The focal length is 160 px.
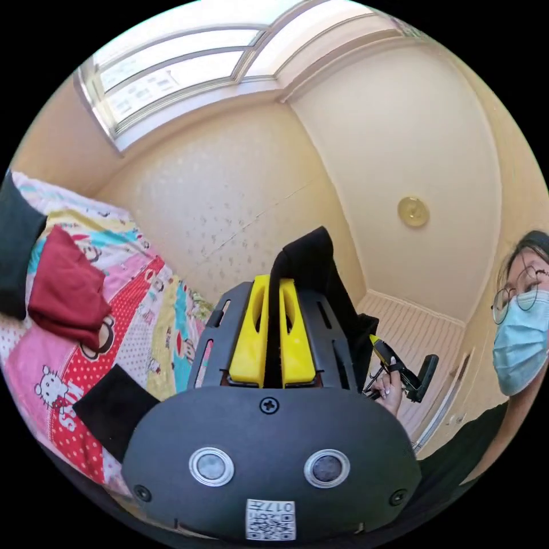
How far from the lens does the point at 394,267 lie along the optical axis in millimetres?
2289

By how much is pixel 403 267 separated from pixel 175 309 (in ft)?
9.846

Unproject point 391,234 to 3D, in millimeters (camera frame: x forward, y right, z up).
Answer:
(1957, 1666, 668)

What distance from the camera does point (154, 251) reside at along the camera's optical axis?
1290 mm

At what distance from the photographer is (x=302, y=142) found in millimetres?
1763

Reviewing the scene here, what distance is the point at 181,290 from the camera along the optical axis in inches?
53.89

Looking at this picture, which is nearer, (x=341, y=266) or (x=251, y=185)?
(x=251, y=185)

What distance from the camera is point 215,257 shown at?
1.720 meters

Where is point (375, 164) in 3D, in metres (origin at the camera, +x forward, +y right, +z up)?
(1.423, 1.180, 1.391)

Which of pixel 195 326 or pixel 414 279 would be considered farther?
pixel 414 279

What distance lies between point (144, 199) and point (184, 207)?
46.2 cm

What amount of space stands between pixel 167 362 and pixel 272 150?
2300 mm

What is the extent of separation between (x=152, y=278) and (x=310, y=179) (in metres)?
2.202

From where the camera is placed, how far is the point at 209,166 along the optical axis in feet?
4.630

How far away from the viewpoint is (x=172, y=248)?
4.836 ft

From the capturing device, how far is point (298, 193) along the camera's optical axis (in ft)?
6.415
